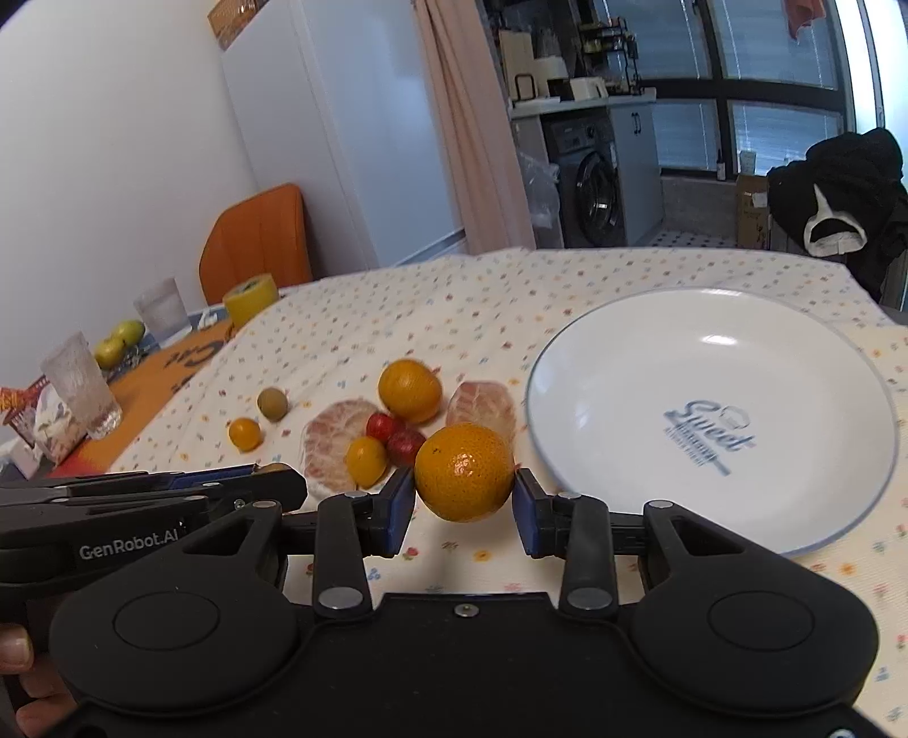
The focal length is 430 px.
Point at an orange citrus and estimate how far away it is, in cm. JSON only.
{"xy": [465, 467], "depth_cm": 13.2}
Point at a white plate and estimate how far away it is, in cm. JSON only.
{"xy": [723, 403], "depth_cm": 21.6}
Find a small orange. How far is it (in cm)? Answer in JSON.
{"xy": [244, 431], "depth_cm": 28.8}
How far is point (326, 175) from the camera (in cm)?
94.7
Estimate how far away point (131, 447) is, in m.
0.335
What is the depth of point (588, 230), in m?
1.702
